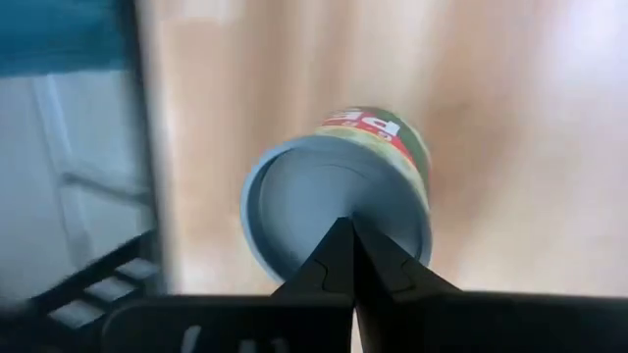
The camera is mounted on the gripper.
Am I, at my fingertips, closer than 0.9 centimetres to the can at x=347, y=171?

no

